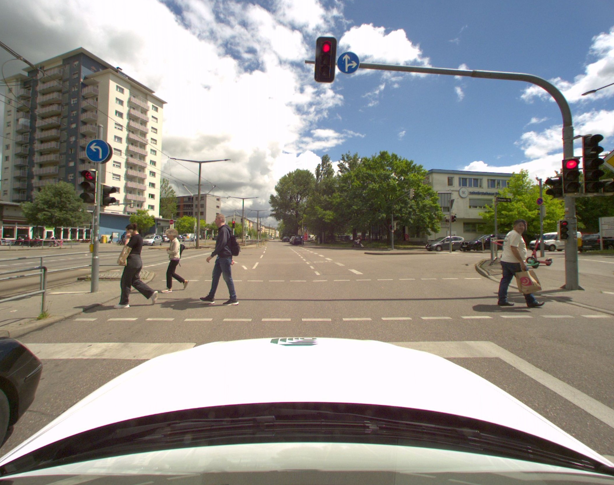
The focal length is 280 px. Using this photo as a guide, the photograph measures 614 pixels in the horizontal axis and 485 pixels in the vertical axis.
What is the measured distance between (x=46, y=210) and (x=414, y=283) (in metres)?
48.6

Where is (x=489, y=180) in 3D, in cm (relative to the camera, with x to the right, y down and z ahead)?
(2621, -880, 4205)

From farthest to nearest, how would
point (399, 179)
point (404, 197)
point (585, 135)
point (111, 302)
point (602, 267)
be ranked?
point (399, 179) → point (404, 197) → point (602, 267) → point (585, 135) → point (111, 302)

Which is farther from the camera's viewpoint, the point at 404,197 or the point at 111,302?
the point at 404,197

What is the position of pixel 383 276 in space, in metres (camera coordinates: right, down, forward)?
(2.60, 1.14, 9.90)

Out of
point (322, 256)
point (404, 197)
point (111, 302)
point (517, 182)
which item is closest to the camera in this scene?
point (111, 302)

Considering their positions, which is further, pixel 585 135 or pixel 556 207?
pixel 556 207

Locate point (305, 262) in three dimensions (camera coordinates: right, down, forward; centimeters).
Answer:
(-12, 103, 1548)

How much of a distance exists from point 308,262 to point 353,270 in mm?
4120

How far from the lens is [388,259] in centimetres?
1678

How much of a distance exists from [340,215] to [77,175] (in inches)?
2249

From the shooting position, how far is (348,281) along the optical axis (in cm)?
890

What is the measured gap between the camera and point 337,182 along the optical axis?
154 feet

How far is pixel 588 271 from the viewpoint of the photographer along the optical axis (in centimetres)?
1118

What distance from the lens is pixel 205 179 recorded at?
26608 millimetres

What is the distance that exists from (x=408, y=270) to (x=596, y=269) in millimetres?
7499

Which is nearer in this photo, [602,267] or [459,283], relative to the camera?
[459,283]

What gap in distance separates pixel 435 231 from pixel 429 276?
92.1 feet

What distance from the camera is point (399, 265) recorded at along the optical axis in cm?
1327

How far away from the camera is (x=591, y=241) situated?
853 inches

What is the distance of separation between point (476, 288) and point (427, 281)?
4.38ft

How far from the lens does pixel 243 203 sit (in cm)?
5994

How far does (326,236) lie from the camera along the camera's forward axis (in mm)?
48319
